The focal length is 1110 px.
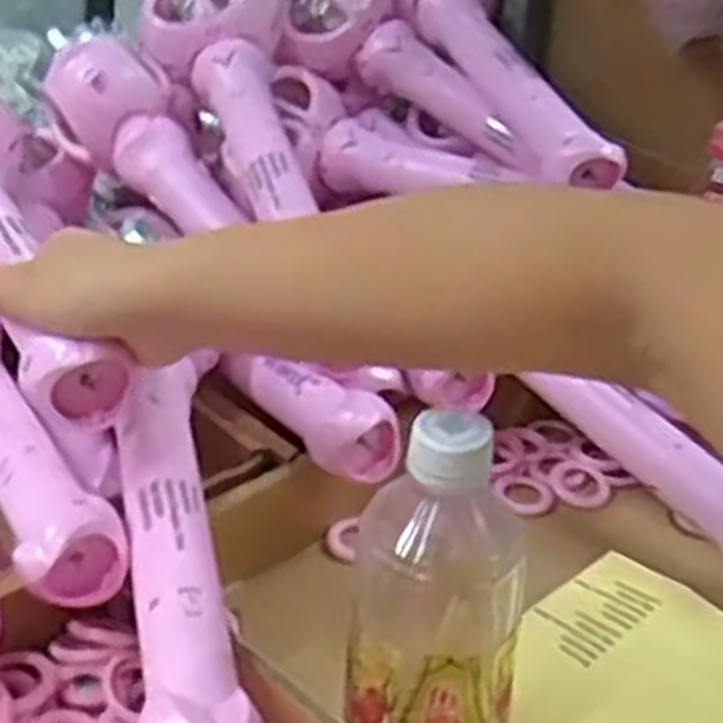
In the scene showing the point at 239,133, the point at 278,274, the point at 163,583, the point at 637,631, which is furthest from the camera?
the point at 239,133

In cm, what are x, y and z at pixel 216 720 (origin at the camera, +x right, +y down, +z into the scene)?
(-5.5, 13.6, 42.3)

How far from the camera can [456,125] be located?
2.688ft

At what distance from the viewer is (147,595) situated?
47.6 centimetres

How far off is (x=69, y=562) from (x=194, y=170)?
32.2cm

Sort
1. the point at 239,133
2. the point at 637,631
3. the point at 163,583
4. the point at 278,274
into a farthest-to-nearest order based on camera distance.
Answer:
1. the point at 239,133
2. the point at 637,631
3. the point at 163,583
4. the point at 278,274

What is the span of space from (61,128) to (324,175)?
0.600 feet

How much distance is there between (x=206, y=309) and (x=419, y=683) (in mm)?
167

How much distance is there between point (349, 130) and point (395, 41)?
8.4 cm

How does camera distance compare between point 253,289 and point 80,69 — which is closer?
point 253,289

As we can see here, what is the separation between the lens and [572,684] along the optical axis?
1.811ft

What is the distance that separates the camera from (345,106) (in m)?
0.836

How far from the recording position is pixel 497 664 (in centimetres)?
44.7

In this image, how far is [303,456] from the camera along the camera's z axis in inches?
24.26

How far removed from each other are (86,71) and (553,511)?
41.6 centimetres

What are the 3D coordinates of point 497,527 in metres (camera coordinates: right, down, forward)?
(0.053, 0.065, 0.438)

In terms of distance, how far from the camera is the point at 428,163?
0.760 m

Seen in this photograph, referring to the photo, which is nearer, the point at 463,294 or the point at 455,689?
the point at 463,294

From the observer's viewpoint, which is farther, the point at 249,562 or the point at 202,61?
the point at 202,61

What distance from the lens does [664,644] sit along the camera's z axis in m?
0.571

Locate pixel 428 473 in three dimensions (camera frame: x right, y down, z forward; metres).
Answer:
(0.024, 0.041, 0.404)

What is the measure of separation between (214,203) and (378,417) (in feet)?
0.713

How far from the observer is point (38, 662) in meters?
0.515
